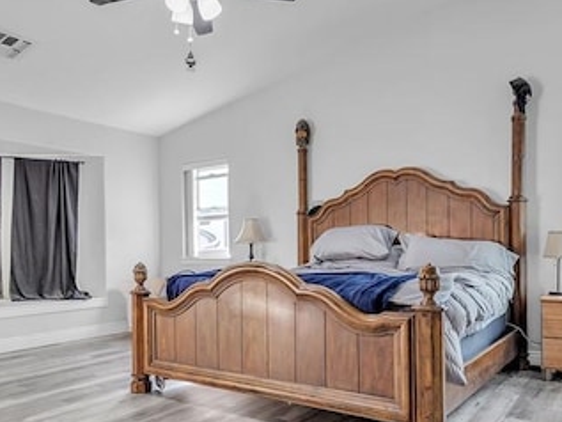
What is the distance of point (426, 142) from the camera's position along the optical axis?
4887 millimetres

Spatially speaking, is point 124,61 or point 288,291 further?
point 124,61

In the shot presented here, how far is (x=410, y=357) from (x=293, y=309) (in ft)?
2.20

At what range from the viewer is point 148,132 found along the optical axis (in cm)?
642

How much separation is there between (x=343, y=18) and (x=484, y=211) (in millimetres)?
1951

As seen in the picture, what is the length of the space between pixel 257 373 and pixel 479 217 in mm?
2398

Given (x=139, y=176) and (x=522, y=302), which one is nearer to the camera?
(x=522, y=302)

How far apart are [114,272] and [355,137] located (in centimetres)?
297

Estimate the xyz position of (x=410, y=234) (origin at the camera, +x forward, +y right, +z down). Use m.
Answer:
(4.72, 1.08, 0.21)

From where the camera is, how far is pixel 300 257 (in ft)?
17.3

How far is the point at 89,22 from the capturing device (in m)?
4.06

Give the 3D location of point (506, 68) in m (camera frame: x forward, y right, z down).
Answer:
(4.57, 1.76, -1.11)

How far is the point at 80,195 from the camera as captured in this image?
6.11 m

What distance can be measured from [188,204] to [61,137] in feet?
5.27

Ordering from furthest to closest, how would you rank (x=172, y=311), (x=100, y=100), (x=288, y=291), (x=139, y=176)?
(x=139, y=176)
(x=100, y=100)
(x=172, y=311)
(x=288, y=291)

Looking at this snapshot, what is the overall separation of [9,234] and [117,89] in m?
2.00

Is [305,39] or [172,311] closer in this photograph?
[172,311]

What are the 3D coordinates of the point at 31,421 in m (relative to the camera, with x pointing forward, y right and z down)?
(2.93, -1.39, 1.17)

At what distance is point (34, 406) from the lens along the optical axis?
3197mm

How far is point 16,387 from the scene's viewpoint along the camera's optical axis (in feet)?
12.0

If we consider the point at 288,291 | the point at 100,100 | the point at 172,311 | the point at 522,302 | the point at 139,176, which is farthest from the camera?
the point at 139,176

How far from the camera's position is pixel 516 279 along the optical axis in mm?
4319

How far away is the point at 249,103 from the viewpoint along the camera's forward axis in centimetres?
595
